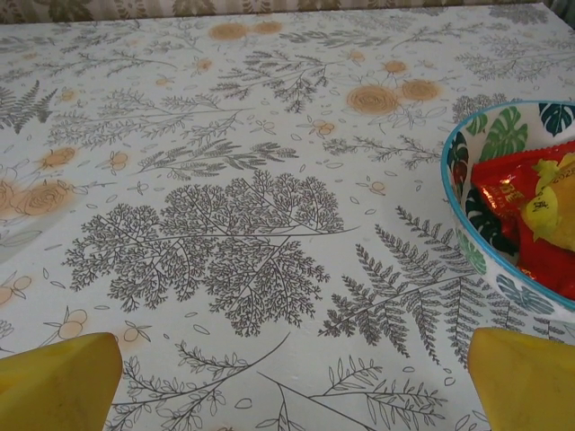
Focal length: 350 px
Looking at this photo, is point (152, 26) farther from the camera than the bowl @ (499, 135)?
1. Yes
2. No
1
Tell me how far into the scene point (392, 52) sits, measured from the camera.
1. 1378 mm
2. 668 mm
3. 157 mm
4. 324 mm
4
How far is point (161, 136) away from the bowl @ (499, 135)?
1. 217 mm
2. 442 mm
1
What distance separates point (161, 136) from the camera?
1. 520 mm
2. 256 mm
2
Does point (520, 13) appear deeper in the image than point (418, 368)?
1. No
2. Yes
2
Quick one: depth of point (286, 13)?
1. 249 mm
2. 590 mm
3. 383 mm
3
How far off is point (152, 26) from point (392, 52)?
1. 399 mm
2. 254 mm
2
